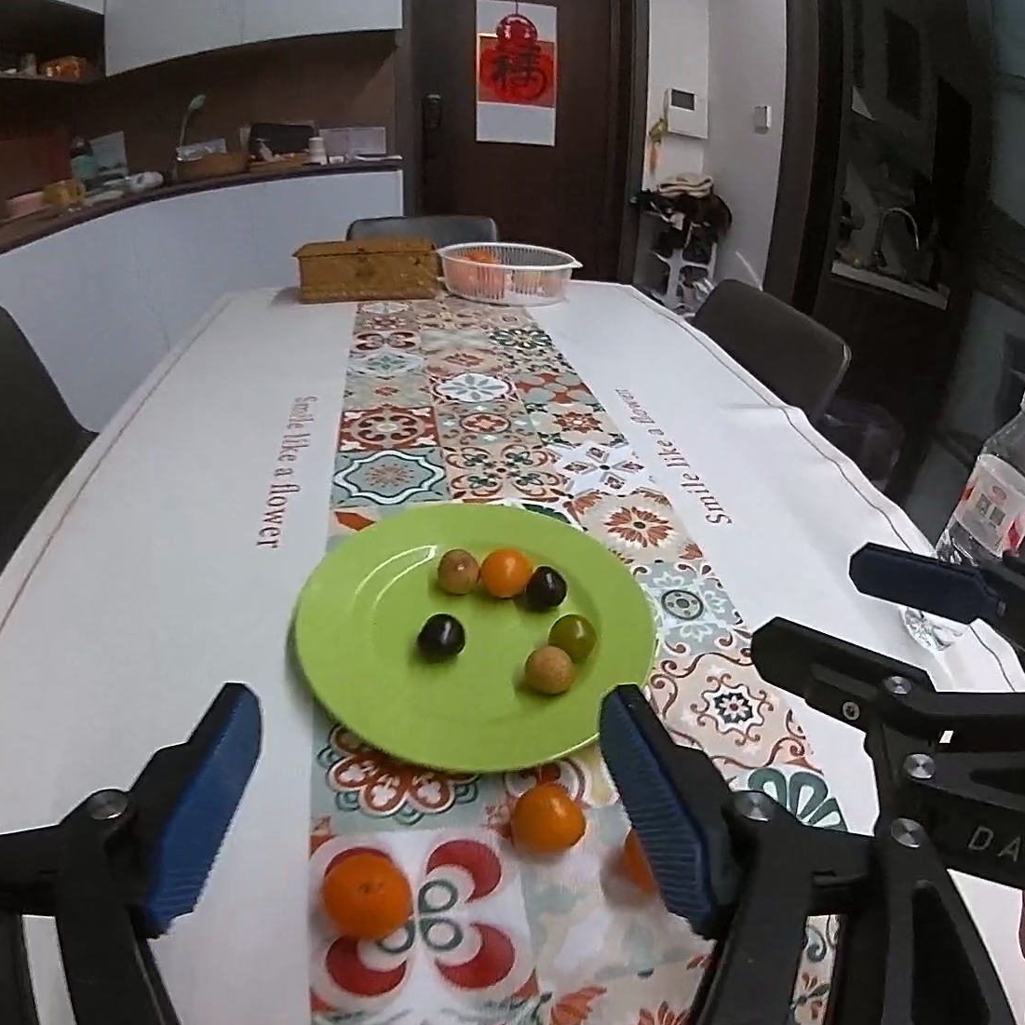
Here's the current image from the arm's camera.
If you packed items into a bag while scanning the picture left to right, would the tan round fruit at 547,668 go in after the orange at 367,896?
Yes.

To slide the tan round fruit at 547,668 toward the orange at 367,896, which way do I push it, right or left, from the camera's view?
Left.

